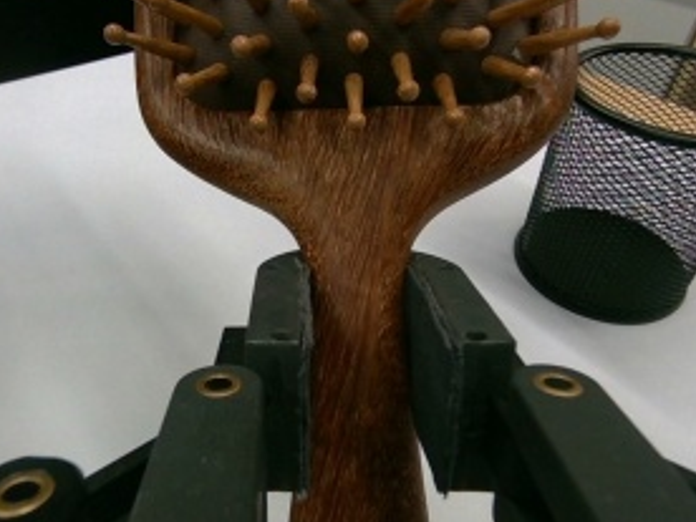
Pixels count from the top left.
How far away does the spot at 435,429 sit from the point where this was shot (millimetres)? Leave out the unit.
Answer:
79
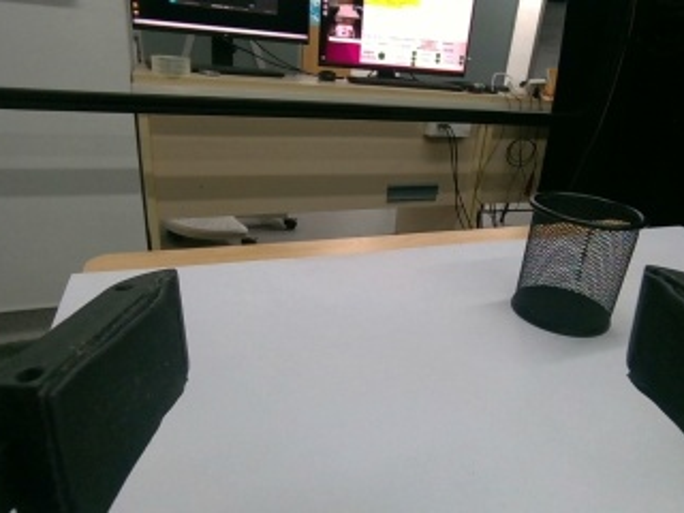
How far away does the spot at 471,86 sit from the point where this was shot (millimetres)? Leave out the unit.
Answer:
1771
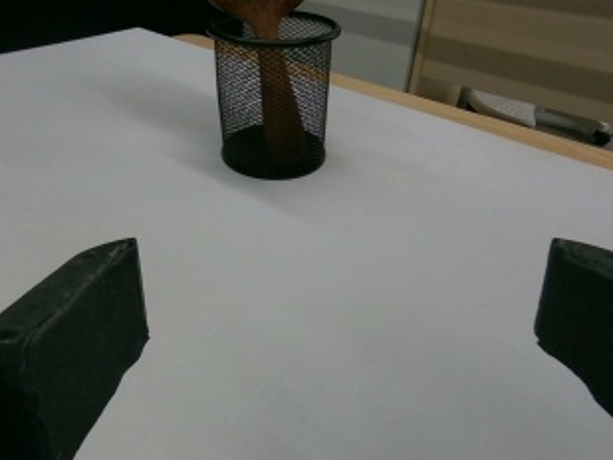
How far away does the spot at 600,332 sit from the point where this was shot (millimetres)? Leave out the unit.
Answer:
79
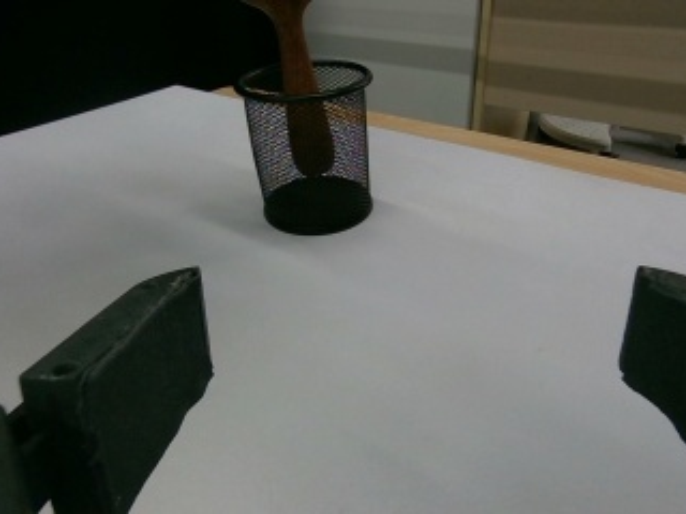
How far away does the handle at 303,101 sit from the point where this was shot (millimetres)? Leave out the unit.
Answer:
276
